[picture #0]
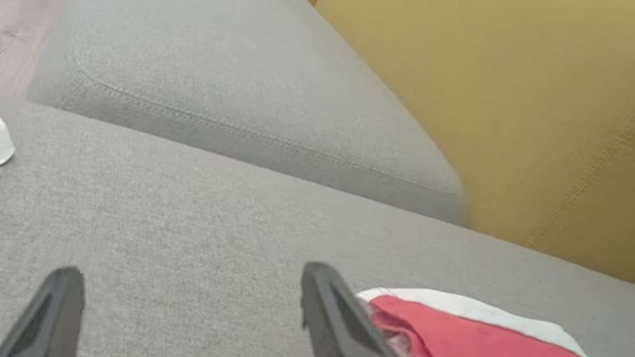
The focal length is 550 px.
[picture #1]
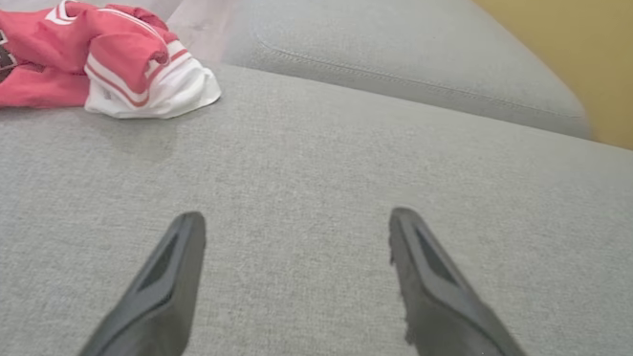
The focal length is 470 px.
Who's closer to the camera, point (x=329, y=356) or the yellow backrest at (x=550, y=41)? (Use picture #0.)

Depth-wise, of point (x=329, y=356) and the yellow backrest at (x=550, y=41), the nearer is point (x=329, y=356).

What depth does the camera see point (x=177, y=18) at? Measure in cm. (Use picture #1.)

The depth of point (x=177, y=18) is 158.6 cm.

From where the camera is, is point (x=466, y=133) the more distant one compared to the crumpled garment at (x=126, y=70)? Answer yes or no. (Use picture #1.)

Yes

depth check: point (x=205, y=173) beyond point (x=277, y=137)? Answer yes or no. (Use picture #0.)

No

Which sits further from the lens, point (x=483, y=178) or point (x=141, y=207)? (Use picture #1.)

Between point (x=141, y=207) and point (x=483, y=178), the more distant from the lens is point (x=483, y=178).

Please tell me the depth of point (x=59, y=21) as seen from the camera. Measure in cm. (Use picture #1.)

Point (x=59, y=21) has a depth from the camera of 33.5 cm.

